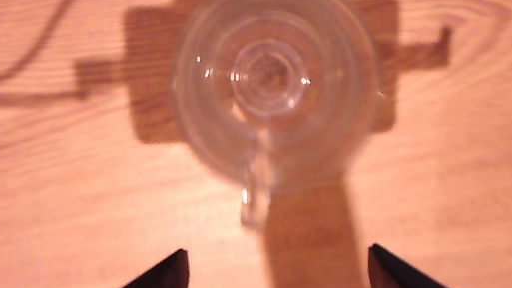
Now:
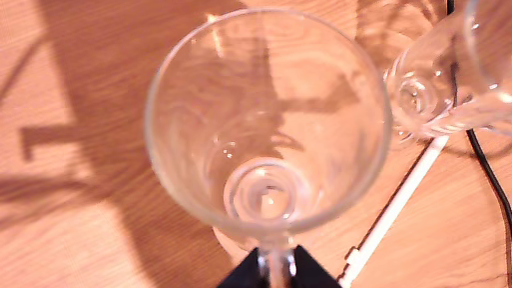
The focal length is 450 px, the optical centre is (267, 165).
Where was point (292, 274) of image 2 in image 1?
on the gripper
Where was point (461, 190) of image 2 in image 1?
out of view
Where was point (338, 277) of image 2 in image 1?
out of view
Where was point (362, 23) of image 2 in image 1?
out of view
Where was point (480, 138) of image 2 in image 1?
out of view
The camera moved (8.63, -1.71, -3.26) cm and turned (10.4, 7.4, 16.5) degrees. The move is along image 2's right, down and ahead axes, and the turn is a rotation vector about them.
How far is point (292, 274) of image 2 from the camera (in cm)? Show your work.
Match in image 1: it moves with the camera, so can't triangulate
Depth ≈ 11.4 cm
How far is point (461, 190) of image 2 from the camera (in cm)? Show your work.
Match in image 1: out of view, so can't triangulate
Depth ≈ 31.9 cm
